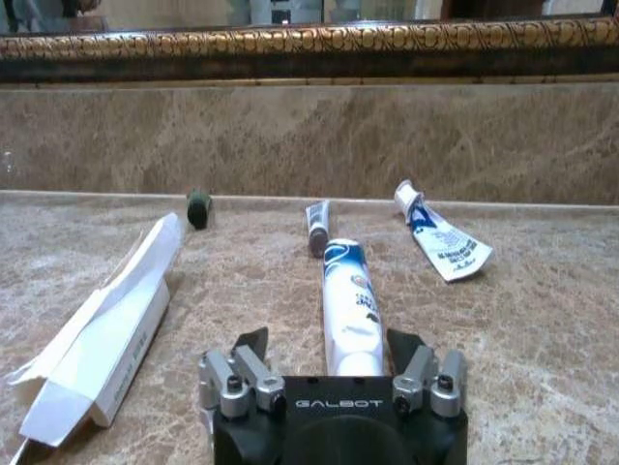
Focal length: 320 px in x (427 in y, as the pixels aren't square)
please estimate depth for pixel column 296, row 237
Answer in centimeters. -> 37.8 cm.
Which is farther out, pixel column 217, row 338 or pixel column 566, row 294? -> Pixel column 566, row 294.
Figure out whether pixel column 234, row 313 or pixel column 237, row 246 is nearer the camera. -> Pixel column 234, row 313.
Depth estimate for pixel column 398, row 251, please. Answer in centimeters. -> 34.8 cm.
